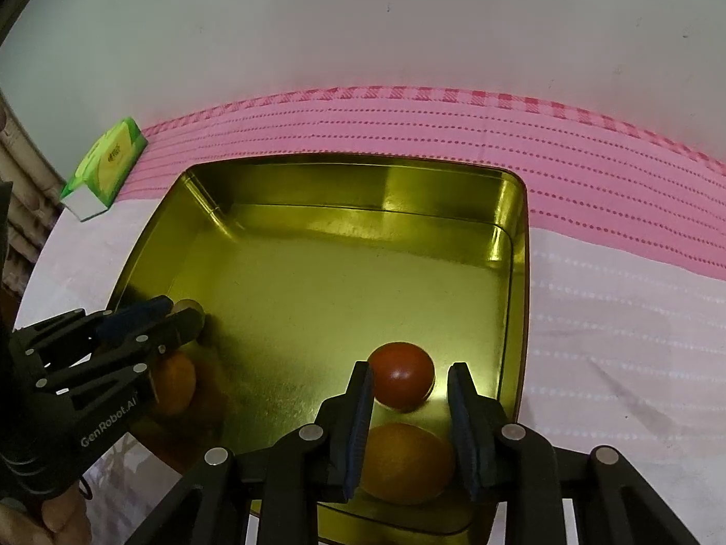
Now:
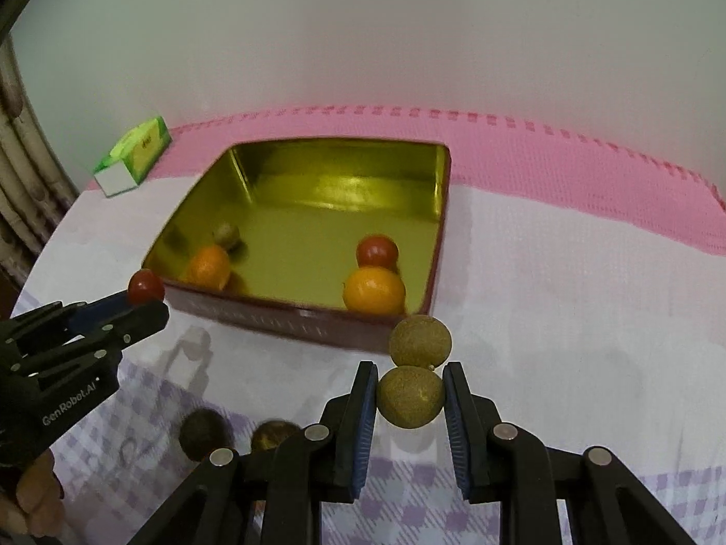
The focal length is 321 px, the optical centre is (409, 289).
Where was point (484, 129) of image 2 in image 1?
[549, 126]
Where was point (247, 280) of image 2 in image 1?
[218, 387]
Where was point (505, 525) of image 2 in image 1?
on the gripper
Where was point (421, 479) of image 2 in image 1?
out of view
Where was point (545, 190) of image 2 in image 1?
[639, 232]
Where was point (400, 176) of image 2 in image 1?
[436, 212]
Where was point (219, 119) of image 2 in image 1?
[198, 113]
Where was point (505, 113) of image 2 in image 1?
[574, 102]
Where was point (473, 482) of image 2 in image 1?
on the gripper
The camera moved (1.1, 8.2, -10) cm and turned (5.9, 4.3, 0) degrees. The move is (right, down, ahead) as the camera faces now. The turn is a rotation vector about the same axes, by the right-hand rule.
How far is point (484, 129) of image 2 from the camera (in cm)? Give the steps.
Same point in image 1: (549, 126)
Lens distortion: too large to triangulate
Depth by eye ≈ 35.8 cm
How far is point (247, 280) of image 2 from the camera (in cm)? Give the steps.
Same point in image 1: (218, 387)
Lens distortion: too large to triangulate
Depth by eye ≈ 24.5 cm
